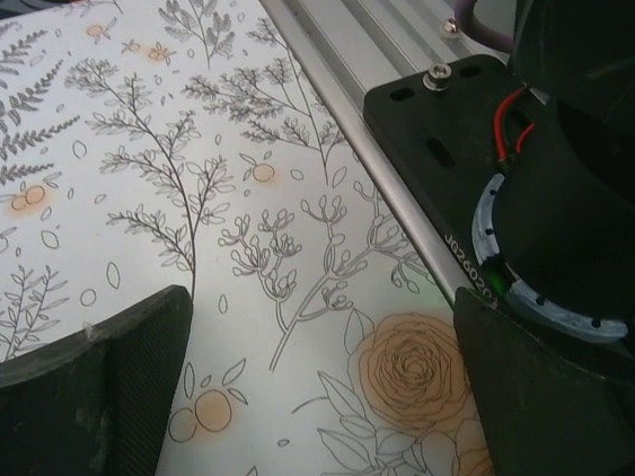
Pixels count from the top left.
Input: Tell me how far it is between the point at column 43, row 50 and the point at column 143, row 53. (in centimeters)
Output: 5.3 centimeters
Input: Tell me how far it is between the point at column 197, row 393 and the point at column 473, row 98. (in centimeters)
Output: 16.0 centimeters
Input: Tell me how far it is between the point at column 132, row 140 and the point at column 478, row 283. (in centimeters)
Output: 15.4 centimeters
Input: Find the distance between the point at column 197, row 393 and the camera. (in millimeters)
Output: 140 millimeters
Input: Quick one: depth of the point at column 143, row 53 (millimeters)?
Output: 222 millimeters
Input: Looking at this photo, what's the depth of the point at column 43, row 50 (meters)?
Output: 0.225 meters
